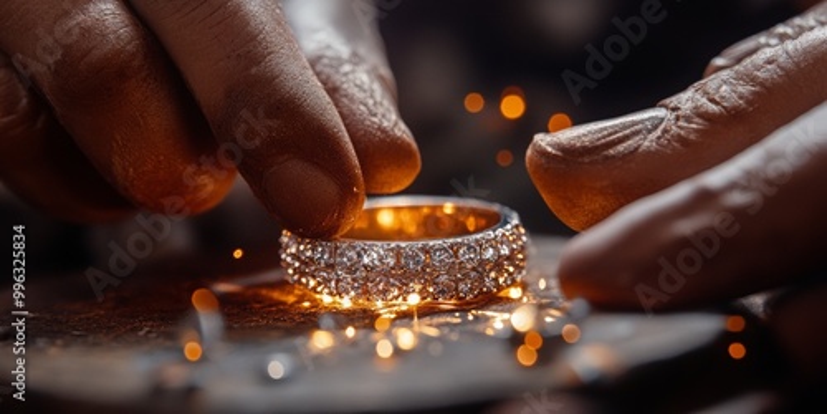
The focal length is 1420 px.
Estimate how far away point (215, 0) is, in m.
0.126
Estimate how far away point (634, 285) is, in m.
0.108
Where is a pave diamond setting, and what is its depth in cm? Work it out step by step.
Position in the image: (411, 264)
Edges: (286, 272), (525, 257)
Span in the image = sqrt((525 - 286)^2 + (272 - 257)^2) = 239 px
Real span: about 2.1 cm
Distance from the camera = focal length * real span / span in the image = 1420 * 2.1 / 239 = 12.5 cm
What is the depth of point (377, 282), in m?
0.124
